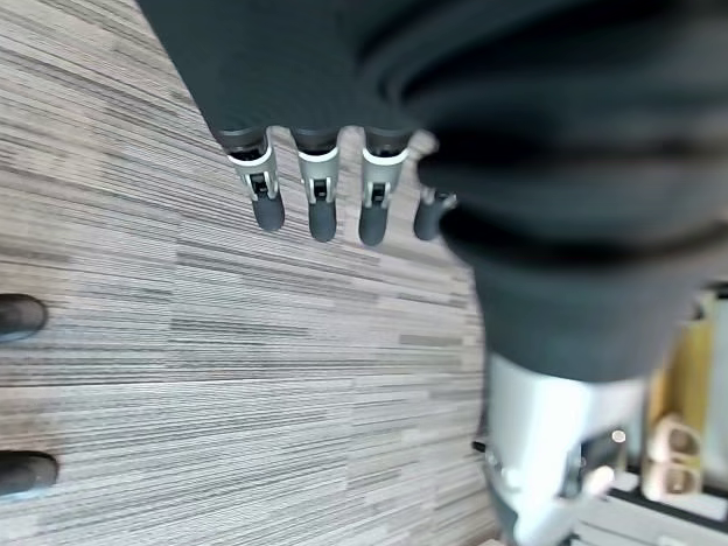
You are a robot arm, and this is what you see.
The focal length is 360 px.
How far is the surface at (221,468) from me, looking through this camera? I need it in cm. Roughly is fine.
59 centimeters
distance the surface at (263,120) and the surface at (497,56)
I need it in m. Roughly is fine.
0.05 meters
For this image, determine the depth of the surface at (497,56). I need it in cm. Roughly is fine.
5 centimeters
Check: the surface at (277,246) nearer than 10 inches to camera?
no
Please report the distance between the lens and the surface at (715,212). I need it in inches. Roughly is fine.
2 inches
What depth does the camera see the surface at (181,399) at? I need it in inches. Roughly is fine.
22 inches
